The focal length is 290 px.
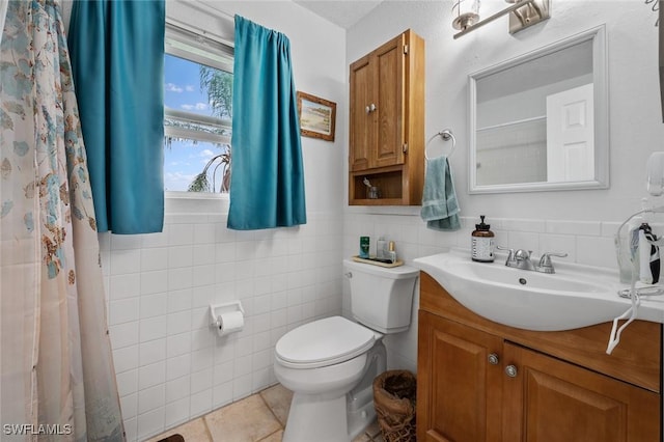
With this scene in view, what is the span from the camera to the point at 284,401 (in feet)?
5.35

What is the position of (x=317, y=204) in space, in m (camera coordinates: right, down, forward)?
(-0.10, -0.11, 1.95)

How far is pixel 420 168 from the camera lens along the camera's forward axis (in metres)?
1.55

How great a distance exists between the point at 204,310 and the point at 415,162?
136 centimetres

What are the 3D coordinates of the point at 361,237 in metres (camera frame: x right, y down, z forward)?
(0.19, 0.10, 1.82)

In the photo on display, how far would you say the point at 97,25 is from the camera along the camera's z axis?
1.18 metres

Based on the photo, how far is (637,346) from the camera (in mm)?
695

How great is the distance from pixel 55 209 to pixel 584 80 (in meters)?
1.95

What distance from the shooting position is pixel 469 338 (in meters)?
1.02

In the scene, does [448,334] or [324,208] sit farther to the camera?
[324,208]

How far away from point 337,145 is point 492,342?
1.52 m

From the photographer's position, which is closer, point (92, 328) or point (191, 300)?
point (92, 328)

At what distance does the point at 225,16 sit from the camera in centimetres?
154

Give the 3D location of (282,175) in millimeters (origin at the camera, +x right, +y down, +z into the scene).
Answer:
(-285, -261, 1658)

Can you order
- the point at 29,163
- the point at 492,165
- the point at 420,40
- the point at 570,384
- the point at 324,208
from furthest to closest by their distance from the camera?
the point at 324,208 → the point at 420,40 → the point at 492,165 → the point at 29,163 → the point at 570,384

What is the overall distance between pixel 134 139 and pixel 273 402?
5.00 ft

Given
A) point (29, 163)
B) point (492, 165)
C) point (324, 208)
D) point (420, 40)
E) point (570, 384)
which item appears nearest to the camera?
point (570, 384)

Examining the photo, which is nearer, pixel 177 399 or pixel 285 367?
pixel 285 367

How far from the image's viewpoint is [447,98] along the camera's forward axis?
4.76 feet

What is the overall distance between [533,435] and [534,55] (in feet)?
4.44

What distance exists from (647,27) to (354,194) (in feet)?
4.43

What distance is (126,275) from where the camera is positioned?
130 cm

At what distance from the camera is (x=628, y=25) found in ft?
3.13
